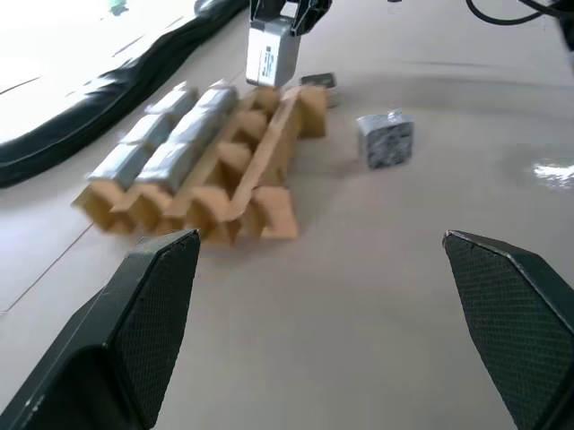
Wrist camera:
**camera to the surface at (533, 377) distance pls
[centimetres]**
6.6 centimetres.

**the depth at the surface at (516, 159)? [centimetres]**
Depth: 27.1 centimetres.

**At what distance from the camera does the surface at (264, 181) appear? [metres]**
It's 0.246 metres away.

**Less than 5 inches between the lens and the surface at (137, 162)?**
No.

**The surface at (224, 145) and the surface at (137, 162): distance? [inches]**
Around 2.8 inches, point to point.

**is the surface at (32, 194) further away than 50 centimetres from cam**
No.

